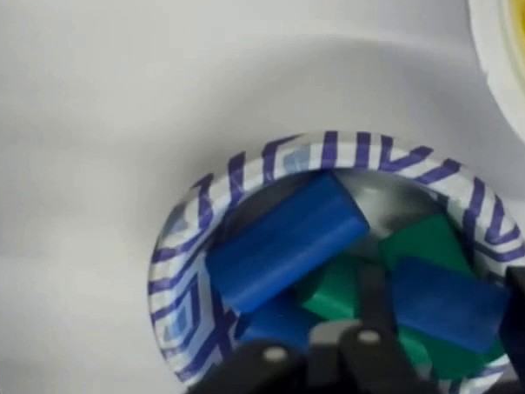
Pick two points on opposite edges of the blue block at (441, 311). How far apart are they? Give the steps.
Physical size ~ 1.9 cm
Edge pixels: (433, 337), (455, 271)
Size in pixels = sqrt((455 - 433)**2 + (337 - 271)**2) = 70 px
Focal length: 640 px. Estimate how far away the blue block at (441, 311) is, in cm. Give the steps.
Distance = focal length * physical size / size in pixels = 640 * 1.9 / 70 = 17.4 cm
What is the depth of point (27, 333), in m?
0.30
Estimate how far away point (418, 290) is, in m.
0.17
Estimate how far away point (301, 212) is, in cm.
21.4
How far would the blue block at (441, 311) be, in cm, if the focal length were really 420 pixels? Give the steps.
Distance = focal length * physical size / size in pixels = 420 * 1.9 / 70 = 11.4 cm
